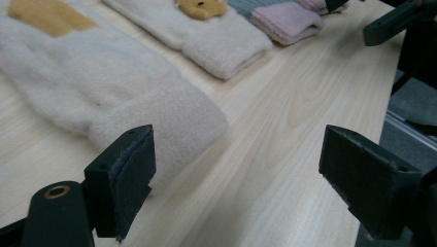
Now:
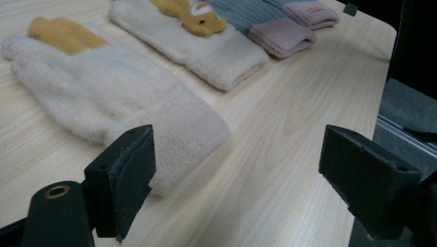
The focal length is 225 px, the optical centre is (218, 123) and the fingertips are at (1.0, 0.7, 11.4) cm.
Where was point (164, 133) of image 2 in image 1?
[155, 125]
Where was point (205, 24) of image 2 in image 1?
[204, 6]
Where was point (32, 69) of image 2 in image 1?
[10, 52]
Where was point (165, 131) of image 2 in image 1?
[157, 123]
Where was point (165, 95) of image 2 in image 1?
[158, 83]
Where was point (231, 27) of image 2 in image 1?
[232, 10]
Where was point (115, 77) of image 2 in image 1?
[102, 63]
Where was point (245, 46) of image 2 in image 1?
[247, 32]
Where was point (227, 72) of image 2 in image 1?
[226, 59]
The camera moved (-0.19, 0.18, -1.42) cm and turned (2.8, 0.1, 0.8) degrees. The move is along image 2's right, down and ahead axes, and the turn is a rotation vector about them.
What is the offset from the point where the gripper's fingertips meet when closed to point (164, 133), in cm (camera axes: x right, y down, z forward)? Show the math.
Match in image 1: (155, 125)
Lens distortion: small
Without the rotation = (155, 125) rotated by (-2.8, -0.1, -0.8) degrees = (155, 137)
Parallax in x = 155 - 164 = -9 px, too small to triangulate
Depth ~ 14.5 cm
Right of the camera = (x - centre x) * depth / focal length = (164 - 218) * 14.5 / 225 = -3.5 cm
Down from the camera = (y - centre y) * depth / focal length = (133 - 123) * 14.5 / 225 = 0.6 cm
From the fingertips = (right, down, depth) - fingertips = (-3.5, 0.6, 14.5) - (1.0, 0.7, 11.4) = (-4.5, -0.1, 3.1) cm
Would closing now pinch that exact spot? no
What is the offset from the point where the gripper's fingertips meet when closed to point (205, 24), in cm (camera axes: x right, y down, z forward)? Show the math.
Match in image 1: (204, 6)
Lens distortion: small
Without the rotation = (204, 6) rotated by (-2.8, -0.1, -0.8) degrees = (202, 20)
Parallax in y = 20 - 24 = -4 px, too small to triangulate
Depth ~ 23.7 cm
Right of the camera ~ -1.4 cm
Down from the camera ~ -10.6 cm
From the fingertips = (right, down, depth) - fingertips = (-1.4, -10.6, 23.7) - (1.0, 0.7, 11.4) = (-2.4, -11.3, 12.3) cm
Would closing now pinch that exact spot? no
